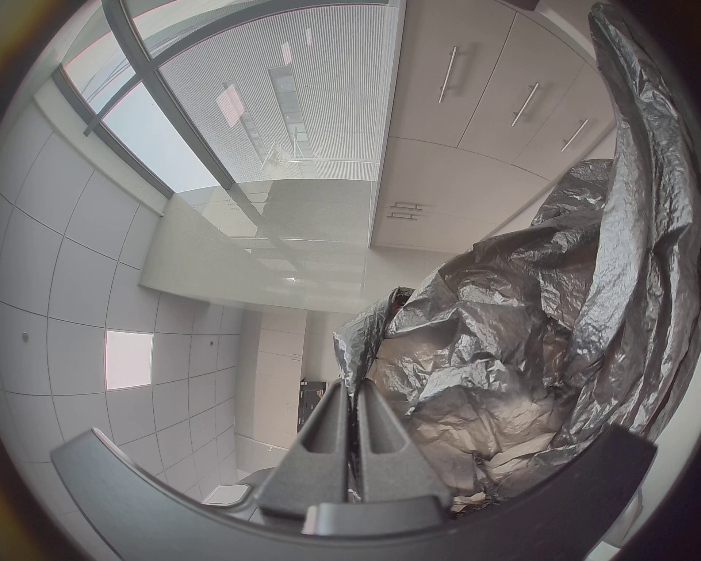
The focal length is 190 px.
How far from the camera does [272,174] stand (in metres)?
1.328

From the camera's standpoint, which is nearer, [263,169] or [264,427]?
[263,169]

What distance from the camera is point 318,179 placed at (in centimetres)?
136.9

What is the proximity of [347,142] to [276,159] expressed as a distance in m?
0.548

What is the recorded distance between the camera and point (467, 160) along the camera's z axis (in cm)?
50.2

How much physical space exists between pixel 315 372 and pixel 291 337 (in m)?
0.653

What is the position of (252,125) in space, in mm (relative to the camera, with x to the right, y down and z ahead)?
(-597, -962, 873)

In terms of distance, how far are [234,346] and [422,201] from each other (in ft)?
10.371

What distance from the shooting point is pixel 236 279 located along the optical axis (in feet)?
3.856

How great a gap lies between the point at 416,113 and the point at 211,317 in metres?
2.862

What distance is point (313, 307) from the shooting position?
1119 mm

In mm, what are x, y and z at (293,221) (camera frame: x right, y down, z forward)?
(-396, -425, 1280)

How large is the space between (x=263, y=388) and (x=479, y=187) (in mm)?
3134

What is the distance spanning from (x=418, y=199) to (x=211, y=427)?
3387 mm

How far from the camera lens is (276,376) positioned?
242.0cm

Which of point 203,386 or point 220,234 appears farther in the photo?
point 203,386

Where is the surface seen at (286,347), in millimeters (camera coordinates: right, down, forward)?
(-897, 939, 2531)

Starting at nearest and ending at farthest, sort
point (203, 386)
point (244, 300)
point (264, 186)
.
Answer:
point (244, 300) → point (264, 186) → point (203, 386)

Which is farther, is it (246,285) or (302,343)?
(302,343)

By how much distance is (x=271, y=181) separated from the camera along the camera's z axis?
1383 mm

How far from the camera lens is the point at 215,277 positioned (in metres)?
1.186

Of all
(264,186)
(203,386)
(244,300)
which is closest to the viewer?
(244,300)

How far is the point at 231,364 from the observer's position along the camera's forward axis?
8.236 ft
